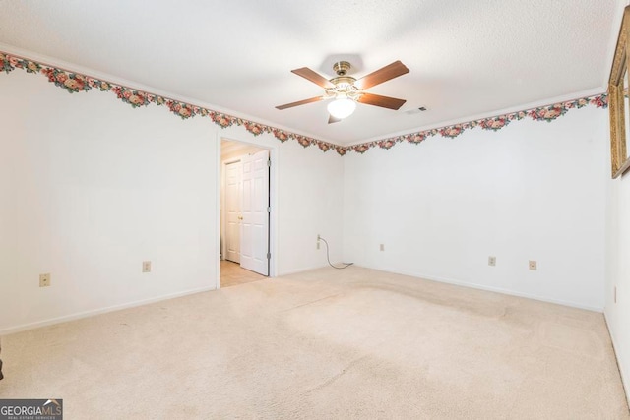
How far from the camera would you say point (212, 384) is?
166cm

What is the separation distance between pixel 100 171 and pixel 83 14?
136 centimetres

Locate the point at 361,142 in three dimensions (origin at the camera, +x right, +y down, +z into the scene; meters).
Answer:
(0.84, -1.22, 5.07)

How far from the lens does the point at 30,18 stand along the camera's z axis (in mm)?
1914

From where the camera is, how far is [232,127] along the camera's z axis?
375 centimetres

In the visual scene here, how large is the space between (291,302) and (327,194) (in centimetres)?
241

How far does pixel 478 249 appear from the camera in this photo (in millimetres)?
3727

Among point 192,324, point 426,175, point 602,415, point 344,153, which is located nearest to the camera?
point 602,415

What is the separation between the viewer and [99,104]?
8.91 ft

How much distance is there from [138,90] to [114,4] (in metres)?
1.30

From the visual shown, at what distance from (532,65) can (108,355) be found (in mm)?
4016

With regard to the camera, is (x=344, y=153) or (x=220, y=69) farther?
(x=344, y=153)

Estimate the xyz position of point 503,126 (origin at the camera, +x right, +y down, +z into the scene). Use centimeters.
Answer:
(234, -104, 352)

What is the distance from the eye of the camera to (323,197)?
5012 millimetres

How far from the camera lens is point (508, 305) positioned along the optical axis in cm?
305

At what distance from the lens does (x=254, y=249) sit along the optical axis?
4.61 m

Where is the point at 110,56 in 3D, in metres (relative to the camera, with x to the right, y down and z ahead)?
(-1.71, -1.29, 2.38)

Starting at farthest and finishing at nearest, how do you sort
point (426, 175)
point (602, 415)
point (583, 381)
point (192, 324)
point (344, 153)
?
point (344, 153) > point (426, 175) > point (192, 324) > point (583, 381) > point (602, 415)

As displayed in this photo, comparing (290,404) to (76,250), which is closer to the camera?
(290,404)

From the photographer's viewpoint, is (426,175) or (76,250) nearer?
(76,250)

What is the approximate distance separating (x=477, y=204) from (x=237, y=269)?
3.77 meters

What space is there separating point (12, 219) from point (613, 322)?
4.85 metres

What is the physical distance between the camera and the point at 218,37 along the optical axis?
6.86ft
